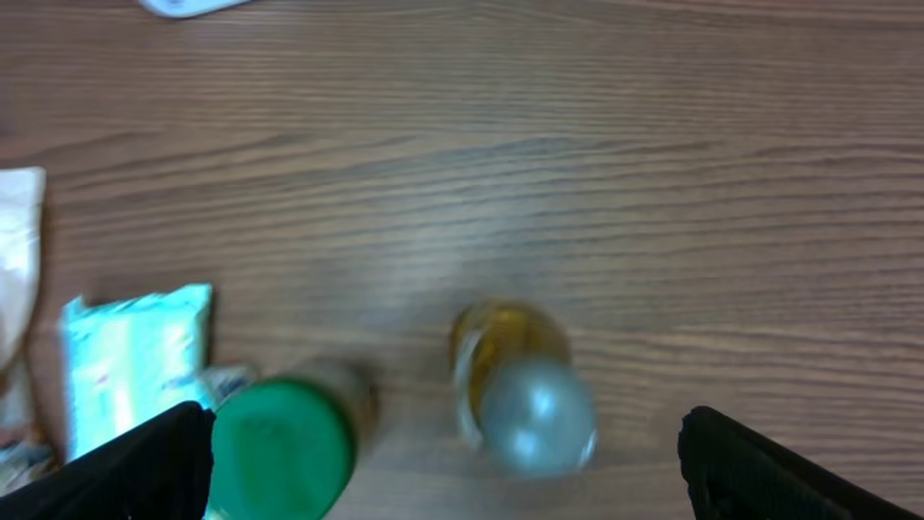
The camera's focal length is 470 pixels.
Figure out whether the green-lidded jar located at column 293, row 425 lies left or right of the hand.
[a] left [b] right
[a]
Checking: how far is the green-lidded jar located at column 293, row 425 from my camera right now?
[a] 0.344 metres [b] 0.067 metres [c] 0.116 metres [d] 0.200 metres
[d]
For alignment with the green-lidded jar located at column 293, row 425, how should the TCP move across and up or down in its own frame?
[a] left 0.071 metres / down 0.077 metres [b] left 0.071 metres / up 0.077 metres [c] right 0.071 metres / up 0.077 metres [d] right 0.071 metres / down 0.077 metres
[a]
